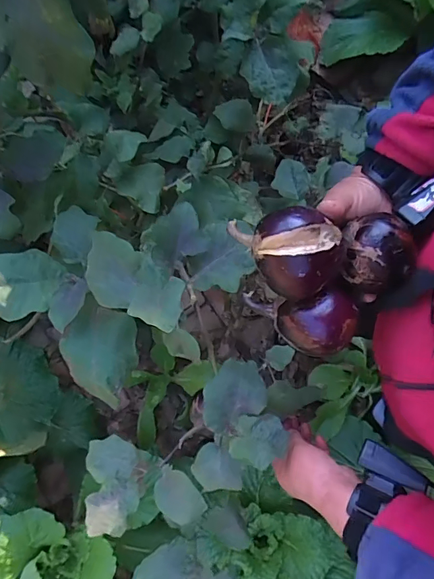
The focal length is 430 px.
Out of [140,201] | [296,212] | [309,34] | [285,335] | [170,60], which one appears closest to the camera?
[296,212]

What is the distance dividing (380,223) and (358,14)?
5.990 feet

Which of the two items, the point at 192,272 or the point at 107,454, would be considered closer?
the point at 192,272

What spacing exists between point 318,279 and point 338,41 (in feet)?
5.218

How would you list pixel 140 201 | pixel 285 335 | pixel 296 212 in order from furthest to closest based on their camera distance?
pixel 140 201
pixel 285 335
pixel 296 212

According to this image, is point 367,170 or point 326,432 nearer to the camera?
point 367,170

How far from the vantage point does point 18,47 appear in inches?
16.46

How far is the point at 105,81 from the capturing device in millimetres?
874

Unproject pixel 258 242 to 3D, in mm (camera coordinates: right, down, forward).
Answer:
(34, -38, 347)

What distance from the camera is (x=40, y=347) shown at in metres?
0.949

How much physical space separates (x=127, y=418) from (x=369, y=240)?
3.568 feet

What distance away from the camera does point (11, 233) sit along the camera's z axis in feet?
2.001

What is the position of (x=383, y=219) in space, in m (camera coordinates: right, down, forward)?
(0.143, -0.060, 0.365)

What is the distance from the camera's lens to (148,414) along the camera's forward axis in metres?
1.137

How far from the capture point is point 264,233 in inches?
13.26

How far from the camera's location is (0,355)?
906mm

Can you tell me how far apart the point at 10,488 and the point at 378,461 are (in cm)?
92.2

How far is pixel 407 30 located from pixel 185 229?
5.815 ft

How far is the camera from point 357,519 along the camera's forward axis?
0.415 metres

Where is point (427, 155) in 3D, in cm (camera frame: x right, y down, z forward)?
(18.6, -11.8, 37.5)

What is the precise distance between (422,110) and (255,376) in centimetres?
31.3

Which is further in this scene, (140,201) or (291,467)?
(140,201)

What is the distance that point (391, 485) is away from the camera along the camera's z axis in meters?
0.433
